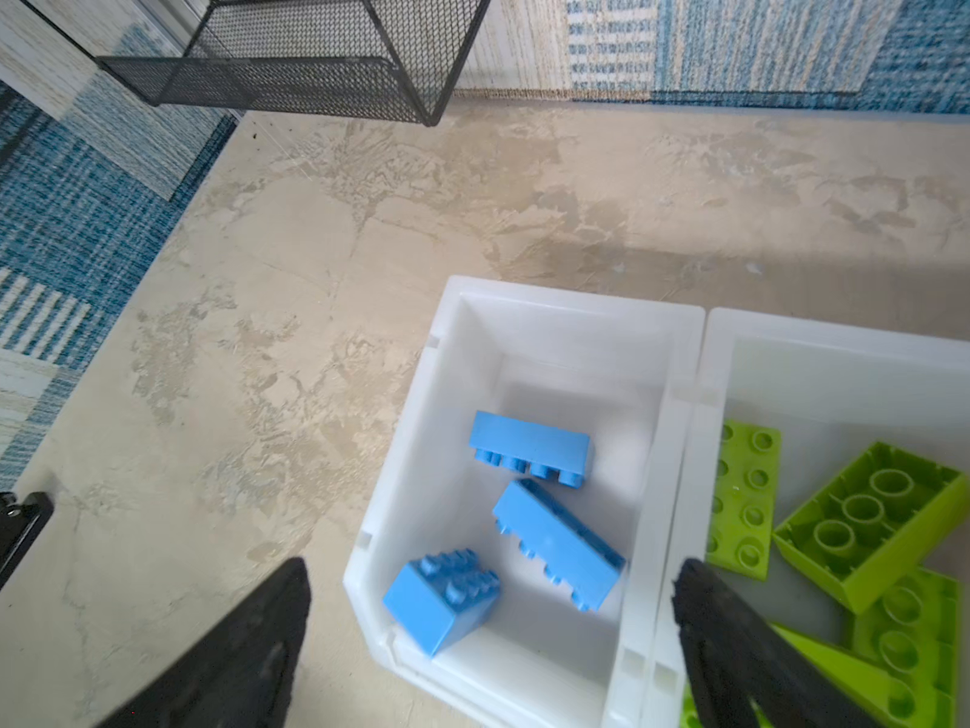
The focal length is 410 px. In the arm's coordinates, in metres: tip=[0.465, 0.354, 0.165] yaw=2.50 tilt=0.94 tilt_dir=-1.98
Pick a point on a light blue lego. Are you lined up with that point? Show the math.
Light blue lego: pixel (582, 562)
Spot straight below the gripper: (561, 578)
Offset right in the picture ~ 0.009 m
Offset up in the picture ~ 0.006 m
Picture right, in the arm's axes = (cos(yaw), sin(yaw)) = (cos(2.50), sin(2.50)) = (-0.801, 0.598)
Picture up, in the arm's axes = (-sin(yaw), cos(yaw)) = (-0.598, -0.801)
Move = offset right * picture right + offset up * picture up = 0.009 * (-0.801, 0.598) + 0.006 * (-0.598, -0.801) = (-0.011, 0.001) m
Goal = tip + move = (0.465, 0.354) + (-0.011, 0.001) = (0.454, 0.355) m
Length of the move = sqrt((-0.011)**2 + 0.001**2) = 0.011 m
Lined up (within 0.02 m)? 0.011 < 0.02, so yes
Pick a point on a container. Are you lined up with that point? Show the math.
Container: pixel (582, 362)
Spot straight below the gripper: (561, 578)
Offset right in the picture ~ 0.019 m
Offset up in the picture ~ 0.100 m
Picture right, in the arm's axes = (cos(yaw), sin(yaw)) = (cos(2.50), sin(2.50)) = (-0.801, 0.598)
Picture up, in the arm's axes = (-sin(yaw), cos(yaw)) = (-0.598, -0.801)
Move = offset right * picture right + offset up * picture up = 0.019 * (-0.801, 0.598) + 0.100 * (-0.598, -0.801) = (-0.075, -0.069) m
Goal = tip + move = (0.465, 0.354) + (-0.075, -0.069) = (0.390, 0.285) m
Length of the move = sqrt((-0.075)**2 + (-0.069)**2) = 0.102 m
Lined up (within 0.02 m)? 0.102 >= 0.02, so no
